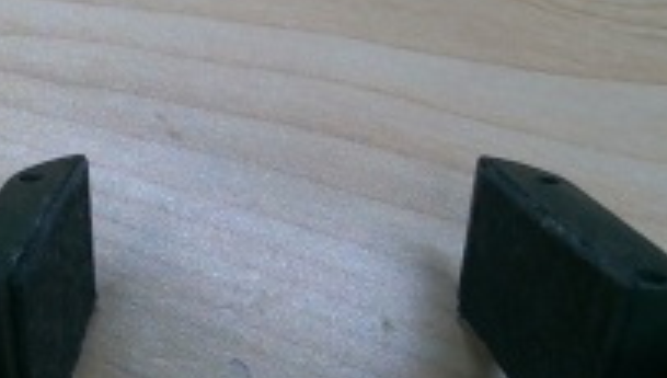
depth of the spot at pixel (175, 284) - 4.3 in
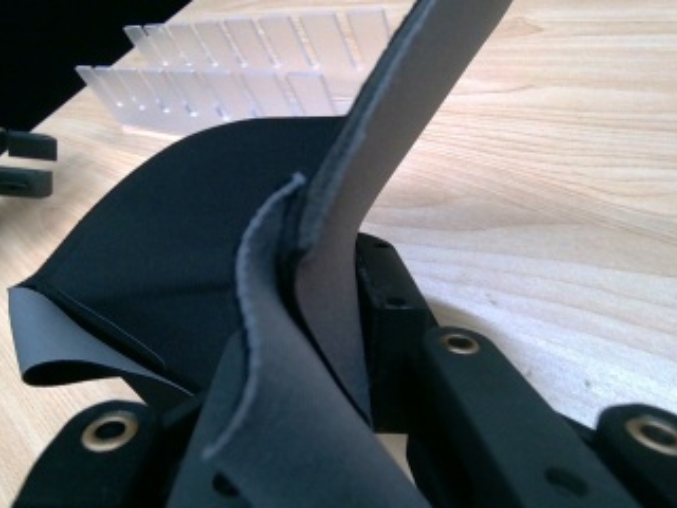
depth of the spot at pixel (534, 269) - 8.3 in
